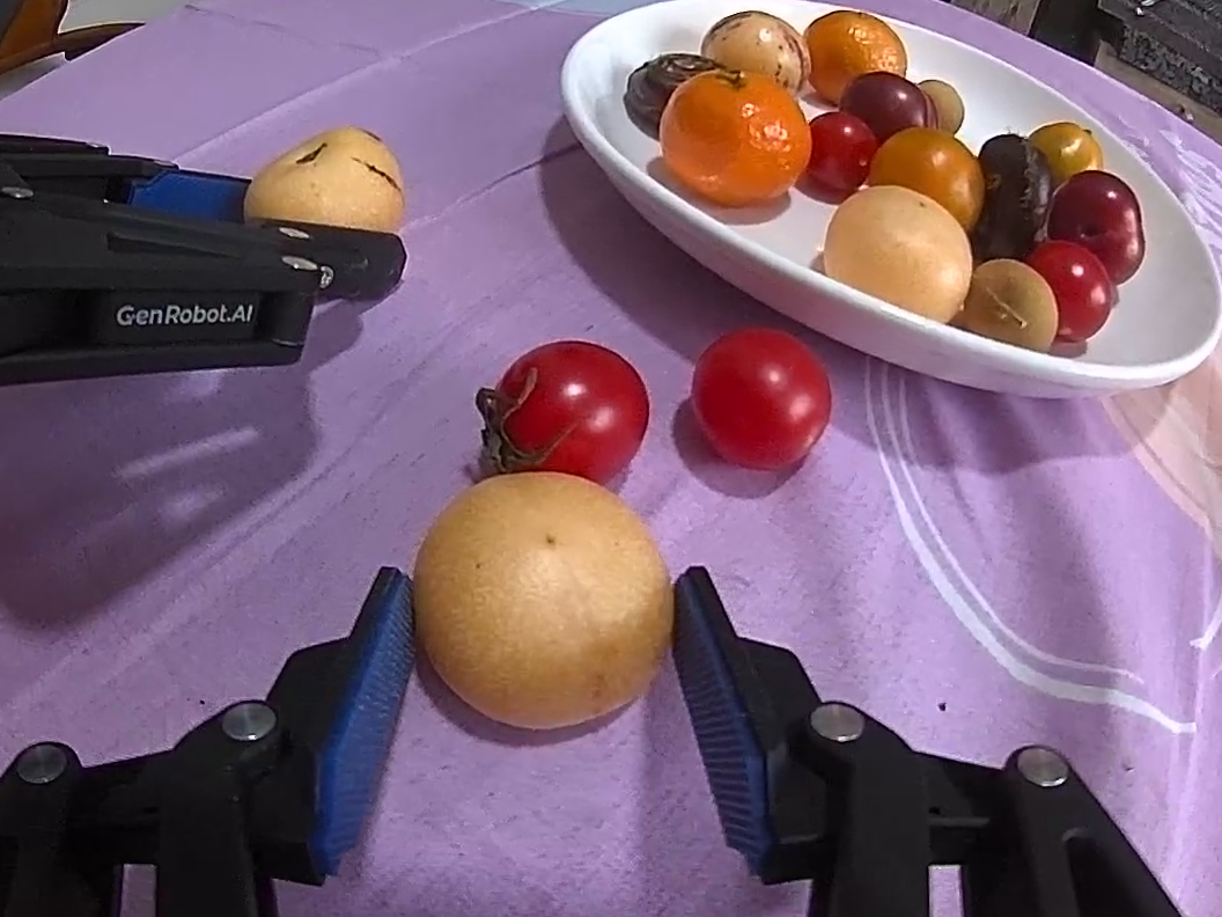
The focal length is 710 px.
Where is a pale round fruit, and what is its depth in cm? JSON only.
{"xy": [544, 601], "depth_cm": 10.4}
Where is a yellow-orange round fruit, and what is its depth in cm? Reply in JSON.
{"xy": [929, 162], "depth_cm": 17.9}
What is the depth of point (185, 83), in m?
0.318
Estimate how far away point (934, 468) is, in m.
0.157
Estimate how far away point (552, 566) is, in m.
0.106
